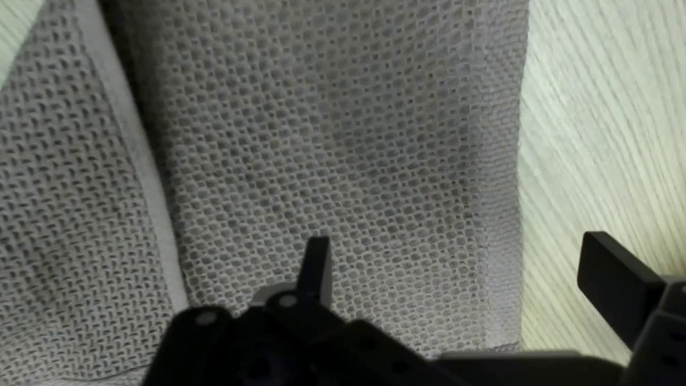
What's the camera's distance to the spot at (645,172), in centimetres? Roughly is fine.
20
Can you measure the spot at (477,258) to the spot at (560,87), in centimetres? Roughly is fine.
8
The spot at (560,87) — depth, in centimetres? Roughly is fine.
18
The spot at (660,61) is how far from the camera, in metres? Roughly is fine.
0.18
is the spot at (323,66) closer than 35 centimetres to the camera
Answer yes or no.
yes
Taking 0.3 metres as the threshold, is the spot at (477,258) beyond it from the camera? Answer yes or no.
no
